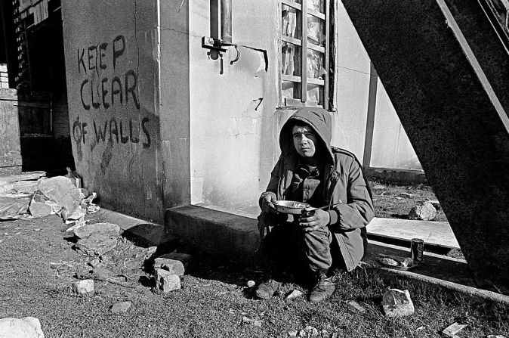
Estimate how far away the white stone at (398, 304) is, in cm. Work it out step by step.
Edge pixels: (380, 303), (413, 303)
Real size ≈ 20.8 cm
Size in pixels = 413 − 380 = 33 px
Focal length ≈ 380 px
Depth = focal length × real size ÷ size in pixels = 380 × 20.8 ÷ 33 = 239.5 cm
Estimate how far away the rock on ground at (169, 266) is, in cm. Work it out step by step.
Edge pixels: (153, 261), (185, 269)
Real size ≈ 29.4 cm
Size in pixels = √((185 − 153)² + (269 − 261)²) = 33 px
Depth = focal length × real size ÷ size in pixels = 380 × 29.4 ÷ 33 = 338.5 cm
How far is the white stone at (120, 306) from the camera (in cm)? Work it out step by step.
Edge pixels: (109, 309), (131, 306)
Real size ≈ 16.2 cm
Size in pixels = √((131 − 109)² + (309 − 306)²) = 22 px
Depth = focal length × real size ÷ size in pixels = 380 × 16.2 ÷ 22 = 279.8 cm
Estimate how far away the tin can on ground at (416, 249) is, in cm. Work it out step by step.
Edge pixels: (417, 238), (417, 262)
Real size ≈ 19.0 cm
Size in pixels = 262 − 238 = 24 px
Depth = focal length × real size ÷ size in pixels = 380 × 19.0 ÷ 24 = 300.8 cm
